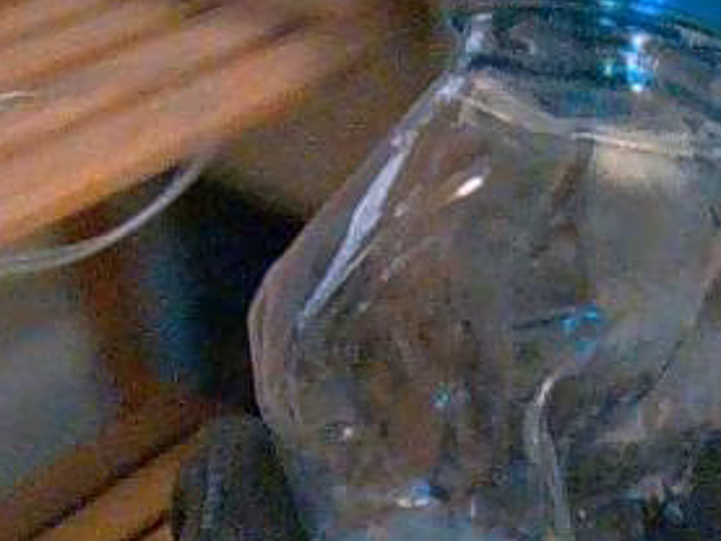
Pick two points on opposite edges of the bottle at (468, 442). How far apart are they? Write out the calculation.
Physical span ≈ 3.4 cm
Opposite edges: (269, 423), (686, 463)
Span in the image = sqrt((686 - 269)^2 + (463 - 423)^2) = 419 px
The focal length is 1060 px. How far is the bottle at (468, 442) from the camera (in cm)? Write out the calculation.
Depth = focal length * physical span / span in the image = 1060 * 3.4 / 419 = 8.6 cm
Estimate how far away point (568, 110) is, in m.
0.082
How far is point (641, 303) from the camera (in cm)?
8.2
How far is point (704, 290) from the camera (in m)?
0.084
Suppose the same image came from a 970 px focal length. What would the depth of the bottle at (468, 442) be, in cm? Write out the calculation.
Depth = focal length * physical span / span in the image = 970 * 3.4 / 419 = 7.9 cm
